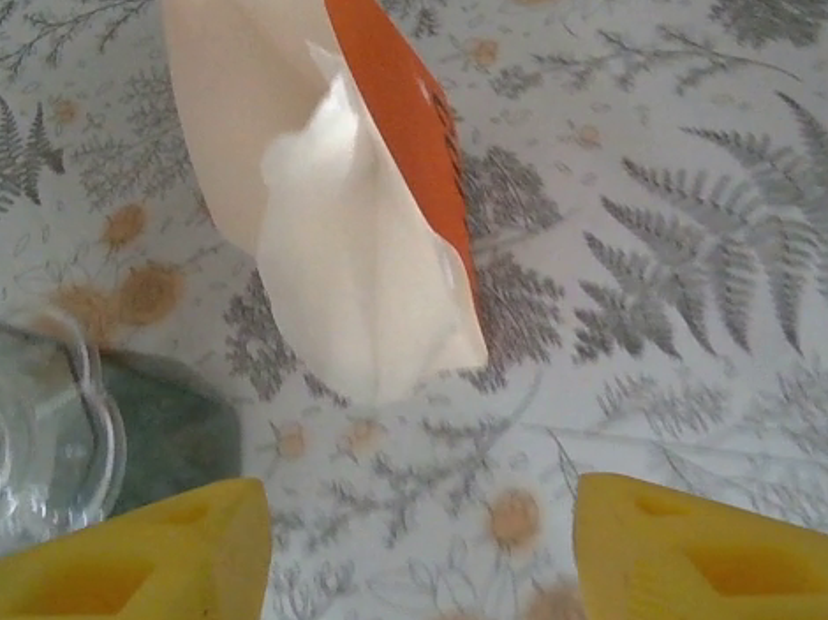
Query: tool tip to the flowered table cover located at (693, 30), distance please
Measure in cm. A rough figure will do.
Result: 28
